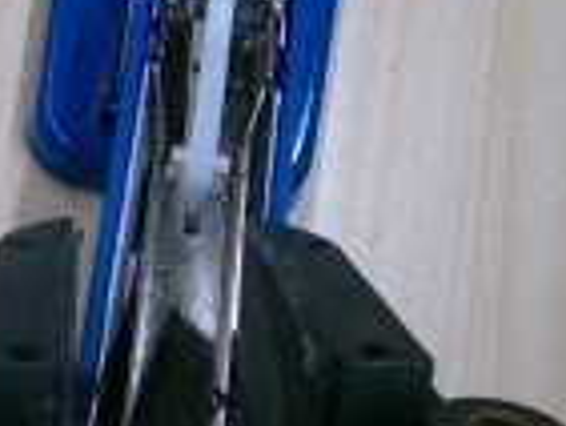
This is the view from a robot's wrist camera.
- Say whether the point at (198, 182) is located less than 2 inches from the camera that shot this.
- No.
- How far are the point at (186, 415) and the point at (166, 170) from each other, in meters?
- The actual distance between the point at (186, 415) and the point at (166, 170) is close to 0.031 meters.
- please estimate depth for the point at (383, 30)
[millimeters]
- The z-distance from the camera to the point at (383, 30) is 183 millimeters.
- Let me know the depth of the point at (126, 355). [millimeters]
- The z-distance from the camera to the point at (126, 355) is 94 millimeters.
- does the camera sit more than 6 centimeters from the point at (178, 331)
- Yes.
